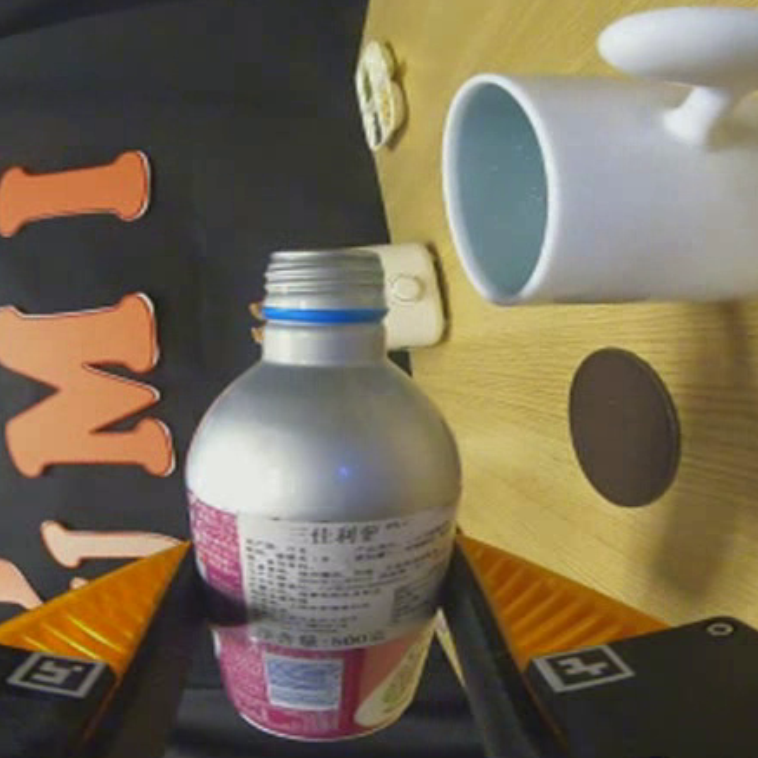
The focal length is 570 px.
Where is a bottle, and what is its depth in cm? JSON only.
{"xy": [325, 453], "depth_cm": 10.5}
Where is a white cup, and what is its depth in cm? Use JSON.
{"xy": [640, 189], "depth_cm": 8.5}
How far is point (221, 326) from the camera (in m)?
0.822
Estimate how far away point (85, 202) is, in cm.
78.9
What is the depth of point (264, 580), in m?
0.108
